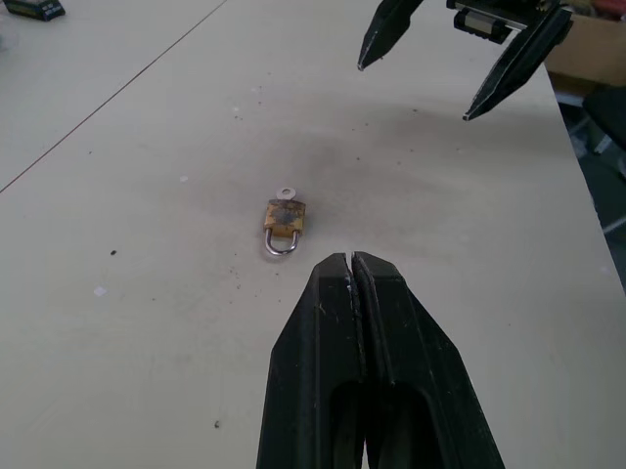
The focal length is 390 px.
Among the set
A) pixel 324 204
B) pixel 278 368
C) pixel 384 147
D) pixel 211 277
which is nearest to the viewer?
pixel 278 368

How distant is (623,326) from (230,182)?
24.7 centimetres

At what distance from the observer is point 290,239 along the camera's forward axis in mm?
232

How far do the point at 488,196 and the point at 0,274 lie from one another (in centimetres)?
29.9

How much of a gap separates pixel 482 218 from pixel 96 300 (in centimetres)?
23.5

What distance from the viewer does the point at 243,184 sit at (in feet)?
0.850

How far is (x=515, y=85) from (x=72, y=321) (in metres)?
0.250

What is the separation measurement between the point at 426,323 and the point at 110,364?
0.160 m

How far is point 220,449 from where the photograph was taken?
155 mm

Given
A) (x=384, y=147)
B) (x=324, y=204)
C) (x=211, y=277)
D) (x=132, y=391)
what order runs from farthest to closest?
(x=384, y=147), (x=324, y=204), (x=211, y=277), (x=132, y=391)

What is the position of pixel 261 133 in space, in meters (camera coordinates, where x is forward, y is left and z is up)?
(0.298, 0.040, 0.079)

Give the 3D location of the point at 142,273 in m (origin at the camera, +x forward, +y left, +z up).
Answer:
(0.207, 0.092, -0.020)

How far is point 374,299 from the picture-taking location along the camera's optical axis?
7.2cm

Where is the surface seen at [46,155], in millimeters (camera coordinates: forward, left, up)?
(262, 183, 55)

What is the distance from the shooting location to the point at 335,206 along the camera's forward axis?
0.827ft

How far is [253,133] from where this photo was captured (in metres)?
0.297

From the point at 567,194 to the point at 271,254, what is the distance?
222mm

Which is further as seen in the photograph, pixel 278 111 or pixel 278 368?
pixel 278 111

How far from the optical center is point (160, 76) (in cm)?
33.9

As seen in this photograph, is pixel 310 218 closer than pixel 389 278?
No

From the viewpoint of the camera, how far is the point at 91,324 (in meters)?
0.185

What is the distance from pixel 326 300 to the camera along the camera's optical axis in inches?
2.85
